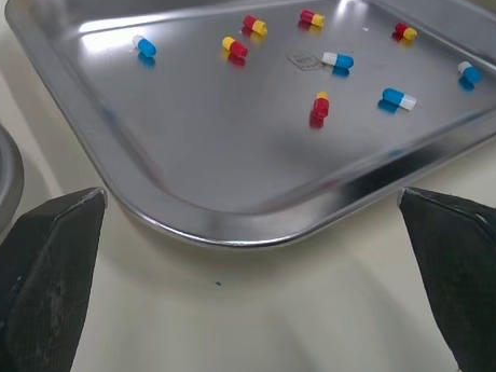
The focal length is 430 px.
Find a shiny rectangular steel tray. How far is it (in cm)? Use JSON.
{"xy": [202, 141], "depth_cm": 18.4}
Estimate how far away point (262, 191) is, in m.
0.17
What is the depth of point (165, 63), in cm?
22.8
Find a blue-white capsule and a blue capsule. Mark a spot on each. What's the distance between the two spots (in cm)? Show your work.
Blue-white capsule: pixel (394, 96), depth ≈ 23.1 cm
Blue capsule: pixel (142, 44), depth ≈ 23.1 cm
Gap across the image ≈ 13.9 cm
Depth gap = 23.1 − 23.1 = 0.0 cm
Straight-line distance = √(gap across the image² + depth gap²) = √(13.9² + 0.0²) = 13.9 cm
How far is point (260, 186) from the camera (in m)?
0.17
